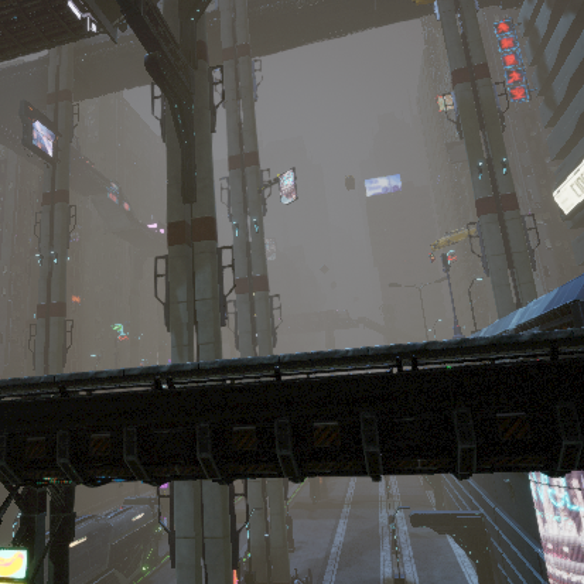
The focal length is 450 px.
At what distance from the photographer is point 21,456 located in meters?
7.99

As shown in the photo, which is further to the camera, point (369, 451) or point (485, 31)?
point (485, 31)

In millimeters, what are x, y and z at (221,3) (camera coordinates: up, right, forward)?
(22538, -5661, 34732)

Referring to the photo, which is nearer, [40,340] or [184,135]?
[184,135]

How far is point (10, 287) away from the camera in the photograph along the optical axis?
56.2m

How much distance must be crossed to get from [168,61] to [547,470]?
18.3 m

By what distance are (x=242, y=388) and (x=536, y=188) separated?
56314 millimetres

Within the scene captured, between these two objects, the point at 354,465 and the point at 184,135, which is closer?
the point at 354,465

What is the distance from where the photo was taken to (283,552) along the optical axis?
26.1 meters

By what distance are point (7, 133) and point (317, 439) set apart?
53109 mm

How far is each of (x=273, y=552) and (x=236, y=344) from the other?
12246 mm

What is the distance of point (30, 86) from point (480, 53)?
3834 centimetres

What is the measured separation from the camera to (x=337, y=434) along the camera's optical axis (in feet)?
23.5

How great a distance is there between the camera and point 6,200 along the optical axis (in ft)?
193

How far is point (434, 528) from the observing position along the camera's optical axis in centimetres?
2471

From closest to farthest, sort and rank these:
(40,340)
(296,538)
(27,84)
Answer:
1. (40,340)
2. (296,538)
3. (27,84)

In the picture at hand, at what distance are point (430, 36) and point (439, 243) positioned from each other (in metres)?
52.8

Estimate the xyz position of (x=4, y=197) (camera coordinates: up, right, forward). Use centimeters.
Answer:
(1303, -3961, 5884)

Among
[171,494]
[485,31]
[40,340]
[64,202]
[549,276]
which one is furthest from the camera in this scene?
[485,31]

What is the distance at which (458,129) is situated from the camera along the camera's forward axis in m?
29.7

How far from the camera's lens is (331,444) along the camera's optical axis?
714cm

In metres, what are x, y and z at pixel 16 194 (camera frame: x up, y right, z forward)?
(13.42, -38.08, 59.00)

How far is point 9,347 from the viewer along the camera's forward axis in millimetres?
54195
